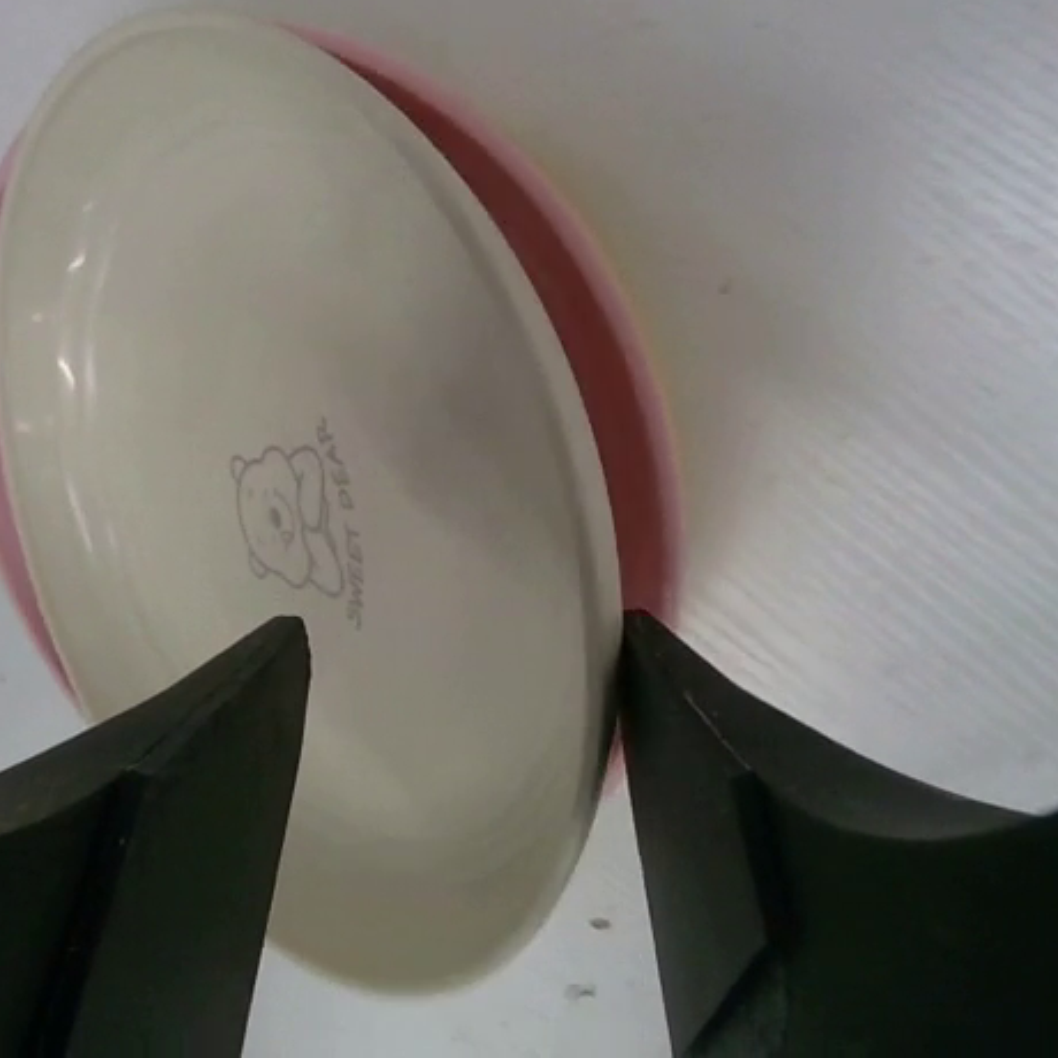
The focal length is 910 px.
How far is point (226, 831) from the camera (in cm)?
10.4
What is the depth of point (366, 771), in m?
0.209
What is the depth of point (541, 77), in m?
0.185
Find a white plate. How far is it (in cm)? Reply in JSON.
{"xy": [286, 385], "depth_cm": 20.1}
